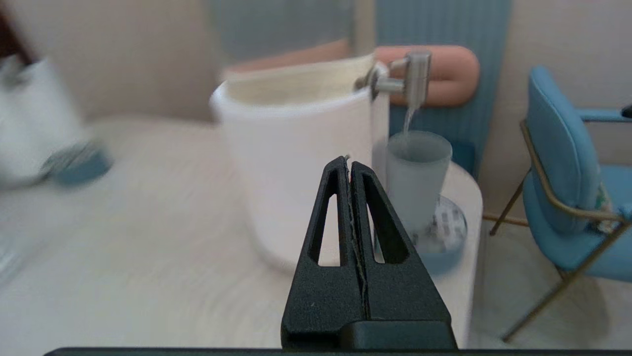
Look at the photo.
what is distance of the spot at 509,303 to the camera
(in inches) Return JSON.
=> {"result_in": 46.0}
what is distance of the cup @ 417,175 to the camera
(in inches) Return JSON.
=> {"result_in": 14.9}
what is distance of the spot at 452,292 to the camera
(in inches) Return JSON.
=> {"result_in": 15.7}
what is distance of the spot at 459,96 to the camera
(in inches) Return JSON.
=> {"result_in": 46.1}
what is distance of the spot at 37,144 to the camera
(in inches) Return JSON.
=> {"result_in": 30.1}
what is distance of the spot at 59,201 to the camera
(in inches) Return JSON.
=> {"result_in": 27.6}
